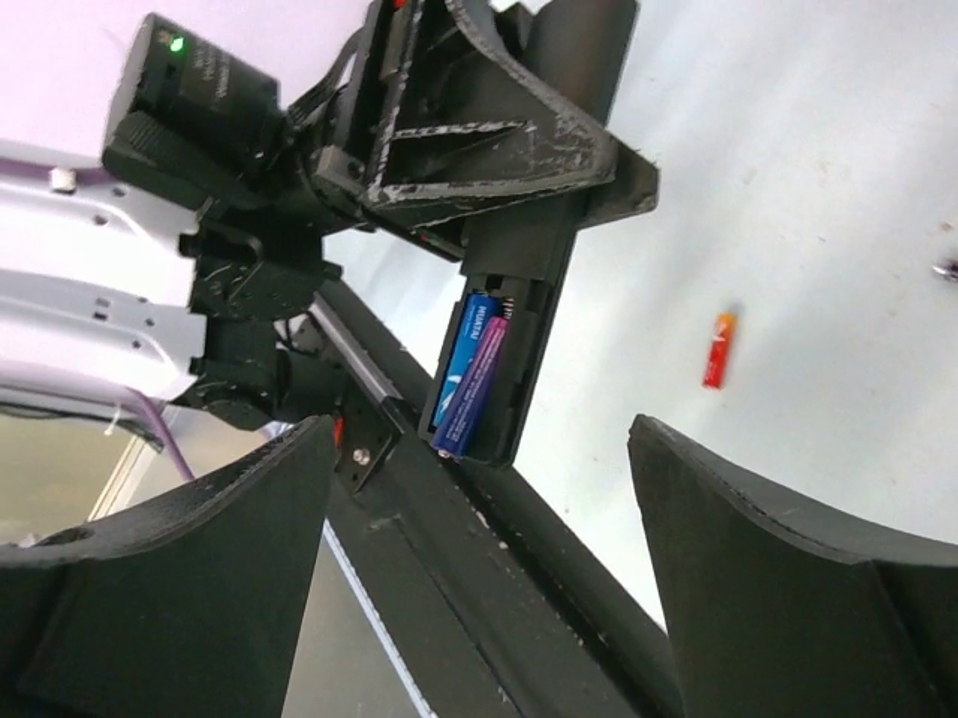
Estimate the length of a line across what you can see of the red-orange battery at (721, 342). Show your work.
Real size: about 4.4 cm
Endpoints: (711, 388), (728, 312)
Size in the image = sqrt((728 - 711)^2 + (388 - 312)^2) = 78 px
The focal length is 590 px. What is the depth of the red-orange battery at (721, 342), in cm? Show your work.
Distance from the camera = focal length * real size / size in the image = 590 * 4.4 / 78 = 33.3 cm
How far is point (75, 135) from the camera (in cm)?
57.7
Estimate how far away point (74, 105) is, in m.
0.564
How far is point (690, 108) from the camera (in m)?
0.383
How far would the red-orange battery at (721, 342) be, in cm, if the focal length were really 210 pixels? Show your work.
Distance from the camera = focal length * real size / size in the image = 210 * 4.4 / 78 = 11.8 cm
